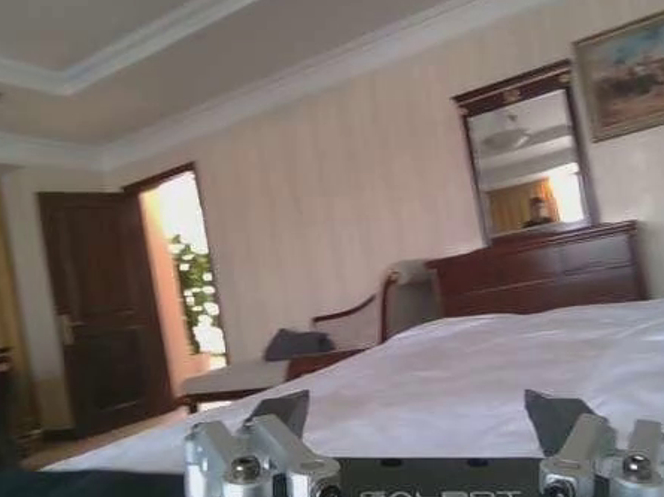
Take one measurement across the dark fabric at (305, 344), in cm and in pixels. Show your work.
Physical span ≈ 46.5 cm
Edge pixels: (269, 344), (333, 344)
Span in pixels = 333 - 269 = 64 px
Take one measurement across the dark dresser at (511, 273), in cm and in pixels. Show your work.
Physical span ≈ 110.2 cm
Edge pixels: (435, 283), (638, 259)
Span in pixels = sqrt((638 - 435)^2 + (283 - 259)^2) = 204 px
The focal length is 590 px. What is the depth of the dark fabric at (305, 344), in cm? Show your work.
Distance = focal length * physical span / span in pixels = 590 * 46.5 / 64 = 428.7 cm
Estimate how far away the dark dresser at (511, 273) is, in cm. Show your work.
Distance = focal length * physical span / span in pixels = 590 * 110.2 / 204 = 318.7 cm
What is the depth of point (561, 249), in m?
3.078
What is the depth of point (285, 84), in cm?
437.9
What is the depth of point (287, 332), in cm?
419.4
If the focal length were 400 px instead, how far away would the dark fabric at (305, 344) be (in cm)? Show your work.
Distance = focal length * physical span / span in pixels = 400 * 46.5 / 64 = 290.6 cm
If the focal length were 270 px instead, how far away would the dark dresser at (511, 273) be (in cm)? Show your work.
Distance = focal length * physical span / span in pixels = 270 * 110.2 / 204 = 145.9 cm
